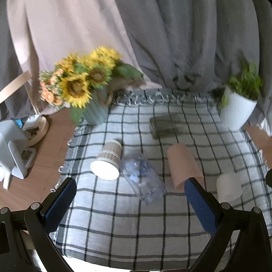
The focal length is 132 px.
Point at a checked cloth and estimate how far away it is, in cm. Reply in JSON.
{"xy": [131, 219], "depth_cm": 26.6}
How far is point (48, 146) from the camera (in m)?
0.454
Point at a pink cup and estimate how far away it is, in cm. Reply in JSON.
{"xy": [182, 164], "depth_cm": 27.7}
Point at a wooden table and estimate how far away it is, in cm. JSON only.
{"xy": [39, 166], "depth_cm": 39.3}
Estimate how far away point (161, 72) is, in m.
0.468
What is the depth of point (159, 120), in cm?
43.9
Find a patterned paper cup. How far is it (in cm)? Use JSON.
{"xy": [107, 160], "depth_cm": 30.1}
